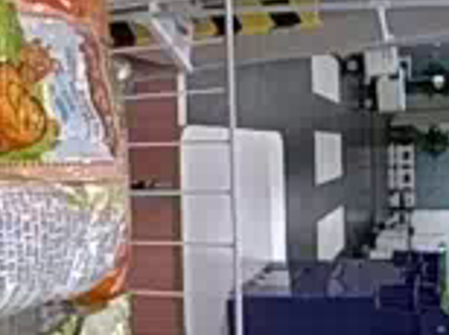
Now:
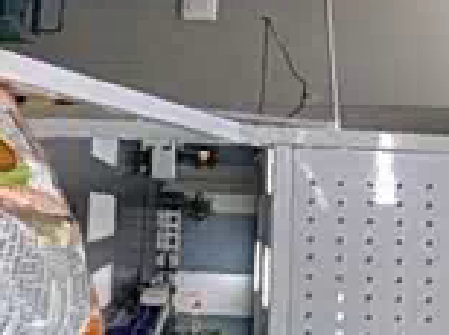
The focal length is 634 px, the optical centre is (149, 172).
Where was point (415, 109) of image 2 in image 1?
out of view
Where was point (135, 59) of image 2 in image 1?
out of view
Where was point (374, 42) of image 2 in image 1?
out of view
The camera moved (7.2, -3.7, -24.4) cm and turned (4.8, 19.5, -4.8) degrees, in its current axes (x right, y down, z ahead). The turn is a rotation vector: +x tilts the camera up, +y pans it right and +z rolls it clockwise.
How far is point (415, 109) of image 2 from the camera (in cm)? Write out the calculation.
Same point in image 1: out of view, so can't triangulate
Depth by eye ≈ 219.4 cm
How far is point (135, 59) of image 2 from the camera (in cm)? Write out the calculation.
Same point in image 1: out of view, so can't triangulate
Depth by eye ≈ 224.8 cm
